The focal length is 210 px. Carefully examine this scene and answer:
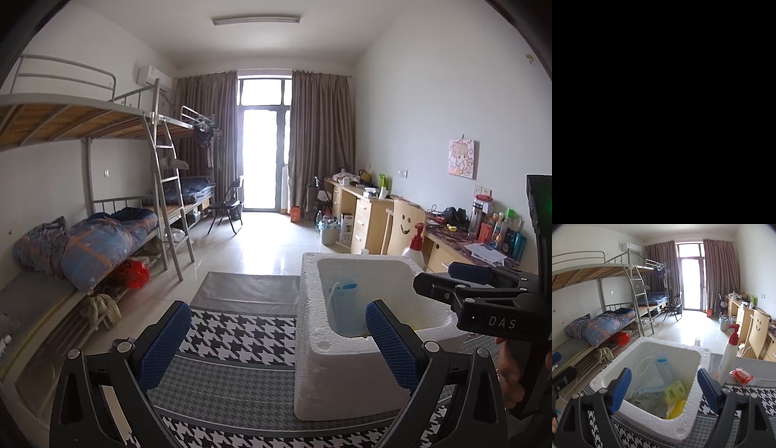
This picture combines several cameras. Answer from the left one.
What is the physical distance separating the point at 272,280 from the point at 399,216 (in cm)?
109.0

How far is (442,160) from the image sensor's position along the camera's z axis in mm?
1305

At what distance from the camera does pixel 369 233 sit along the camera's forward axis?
1817 mm

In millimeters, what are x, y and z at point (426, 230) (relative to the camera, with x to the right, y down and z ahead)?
(808, -52, 957)

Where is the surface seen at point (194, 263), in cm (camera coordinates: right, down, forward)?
(-84.7, 23.8, 205.5)

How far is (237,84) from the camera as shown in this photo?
9.779ft

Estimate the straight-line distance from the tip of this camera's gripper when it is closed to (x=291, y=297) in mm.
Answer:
339

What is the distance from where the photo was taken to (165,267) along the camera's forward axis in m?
1.89

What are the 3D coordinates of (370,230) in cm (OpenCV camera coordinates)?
(83.7, -9.2, 180.5)

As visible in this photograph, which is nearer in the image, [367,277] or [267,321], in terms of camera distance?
[367,277]

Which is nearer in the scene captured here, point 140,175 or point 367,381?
point 367,381

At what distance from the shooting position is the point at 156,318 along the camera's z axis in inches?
49.95

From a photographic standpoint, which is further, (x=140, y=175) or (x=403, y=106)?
(x=140, y=175)

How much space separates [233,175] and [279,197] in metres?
0.93

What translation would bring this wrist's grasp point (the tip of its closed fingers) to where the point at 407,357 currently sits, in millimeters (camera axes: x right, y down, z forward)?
(51, 11, -68)

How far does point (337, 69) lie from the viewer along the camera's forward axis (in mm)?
2843

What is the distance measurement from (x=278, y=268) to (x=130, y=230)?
4.558 feet

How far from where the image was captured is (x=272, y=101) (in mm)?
3261

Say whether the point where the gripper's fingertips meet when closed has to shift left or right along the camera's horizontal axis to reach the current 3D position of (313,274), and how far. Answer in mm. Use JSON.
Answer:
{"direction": "right", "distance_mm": 42}

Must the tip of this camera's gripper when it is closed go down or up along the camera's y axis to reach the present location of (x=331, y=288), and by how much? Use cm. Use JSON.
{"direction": "down", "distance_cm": 3.3}

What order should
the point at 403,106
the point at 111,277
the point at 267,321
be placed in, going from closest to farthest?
the point at 267,321 < the point at 111,277 < the point at 403,106

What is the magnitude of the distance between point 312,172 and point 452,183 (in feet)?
8.39

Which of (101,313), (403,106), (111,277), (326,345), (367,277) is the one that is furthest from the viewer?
(403,106)

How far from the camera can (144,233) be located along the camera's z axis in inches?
56.26

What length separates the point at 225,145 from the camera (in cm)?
332.3

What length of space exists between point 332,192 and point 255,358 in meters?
3.13

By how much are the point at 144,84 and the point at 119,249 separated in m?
2.77
